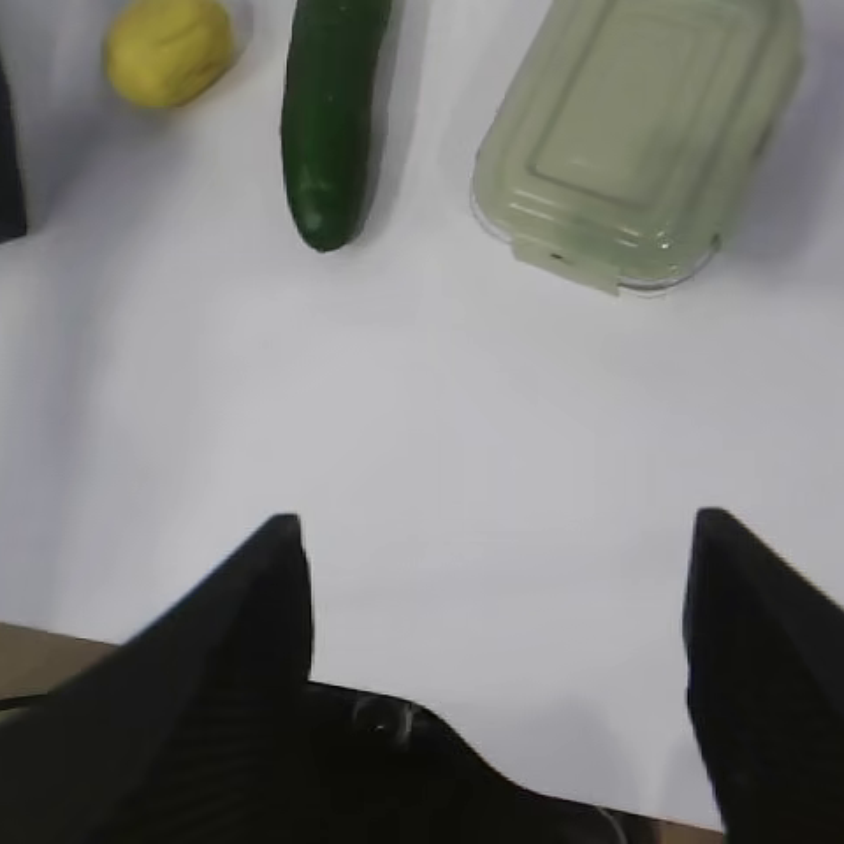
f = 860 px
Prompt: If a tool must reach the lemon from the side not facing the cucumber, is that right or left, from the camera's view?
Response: left

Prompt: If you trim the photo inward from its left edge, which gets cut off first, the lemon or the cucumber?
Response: the lemon

